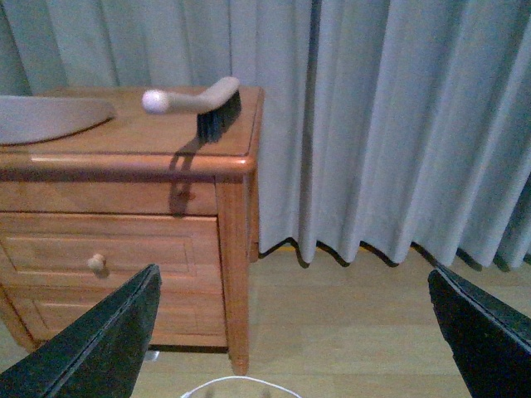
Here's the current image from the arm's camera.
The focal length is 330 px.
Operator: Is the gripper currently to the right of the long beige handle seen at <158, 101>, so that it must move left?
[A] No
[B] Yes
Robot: B
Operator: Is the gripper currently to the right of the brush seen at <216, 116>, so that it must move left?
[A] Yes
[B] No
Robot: A
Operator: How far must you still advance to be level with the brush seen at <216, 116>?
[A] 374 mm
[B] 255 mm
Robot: A
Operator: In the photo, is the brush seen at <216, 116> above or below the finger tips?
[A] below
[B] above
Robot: B
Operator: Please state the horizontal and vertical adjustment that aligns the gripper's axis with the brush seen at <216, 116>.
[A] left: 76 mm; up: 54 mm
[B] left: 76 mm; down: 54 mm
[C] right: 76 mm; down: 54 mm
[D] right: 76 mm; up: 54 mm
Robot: B
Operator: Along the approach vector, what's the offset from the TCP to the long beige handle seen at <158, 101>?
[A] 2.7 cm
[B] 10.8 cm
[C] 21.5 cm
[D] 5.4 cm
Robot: C
